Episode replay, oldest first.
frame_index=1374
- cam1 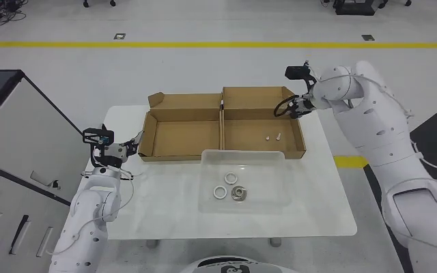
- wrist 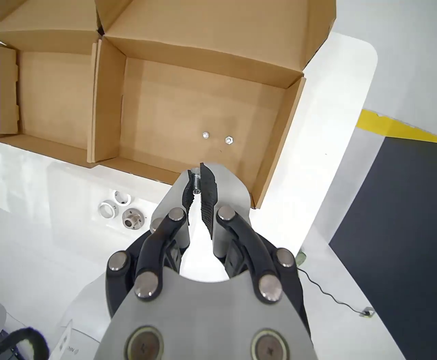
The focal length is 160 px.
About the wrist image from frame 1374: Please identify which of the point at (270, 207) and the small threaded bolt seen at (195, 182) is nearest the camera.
The small threaded bolt seen at (195, 182).
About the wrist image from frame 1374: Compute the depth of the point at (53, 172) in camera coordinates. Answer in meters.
Approx. 0.305 metres.
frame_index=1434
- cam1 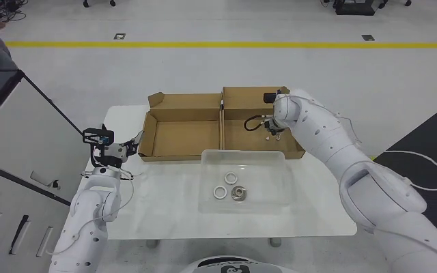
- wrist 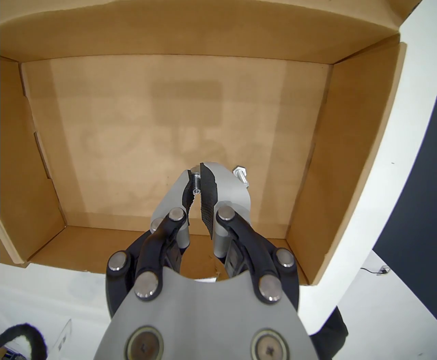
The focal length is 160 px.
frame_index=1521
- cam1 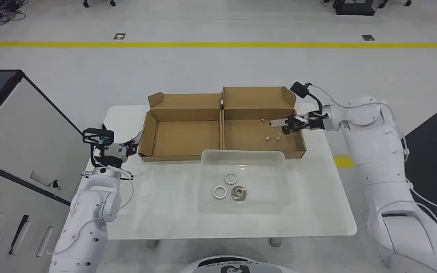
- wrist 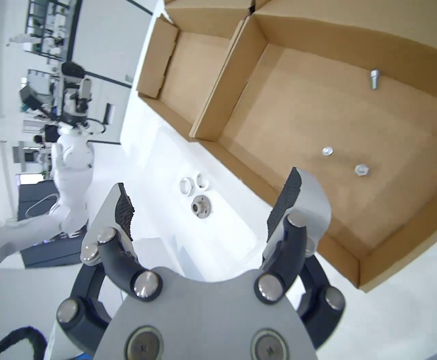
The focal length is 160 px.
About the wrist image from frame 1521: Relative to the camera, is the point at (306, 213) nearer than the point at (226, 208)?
Yes.
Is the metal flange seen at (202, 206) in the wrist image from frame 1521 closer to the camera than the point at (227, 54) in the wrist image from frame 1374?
No.
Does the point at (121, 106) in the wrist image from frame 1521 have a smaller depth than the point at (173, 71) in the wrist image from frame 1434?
No.
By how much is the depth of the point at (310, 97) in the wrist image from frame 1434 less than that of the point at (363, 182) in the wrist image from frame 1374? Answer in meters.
0.793 metres.
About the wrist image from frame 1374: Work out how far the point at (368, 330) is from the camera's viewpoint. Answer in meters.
Approx. 1.273 metres.
